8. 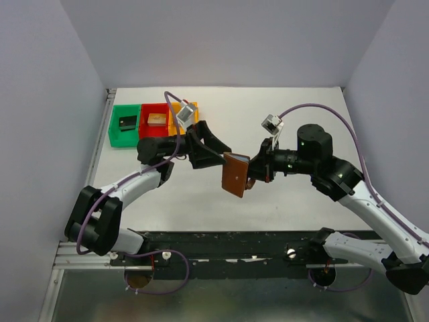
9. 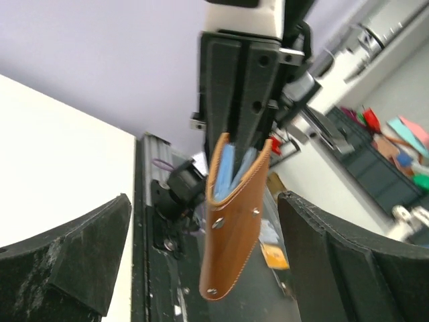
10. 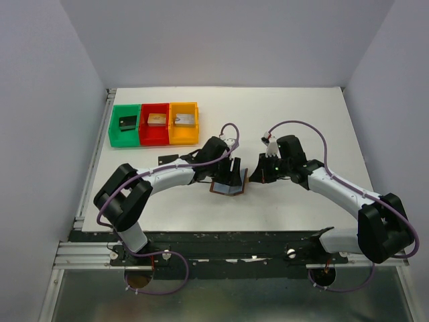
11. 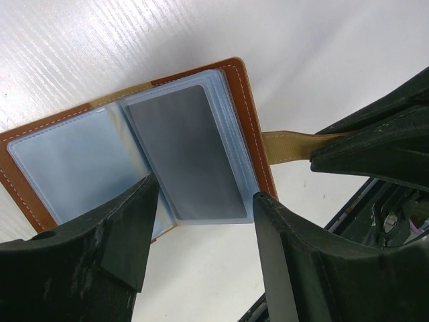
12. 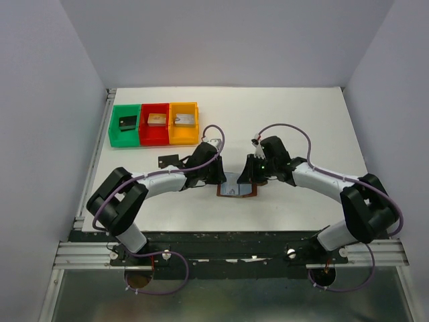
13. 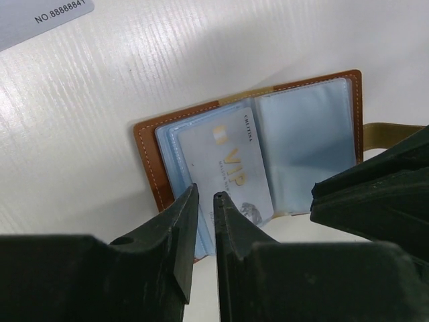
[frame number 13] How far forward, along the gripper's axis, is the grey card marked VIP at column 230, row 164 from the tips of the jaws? 33 mm.
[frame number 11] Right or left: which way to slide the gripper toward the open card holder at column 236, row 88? Right.
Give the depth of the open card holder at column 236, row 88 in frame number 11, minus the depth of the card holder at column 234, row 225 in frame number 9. -22 mm.
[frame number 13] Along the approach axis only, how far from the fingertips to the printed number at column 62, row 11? 56 mm.
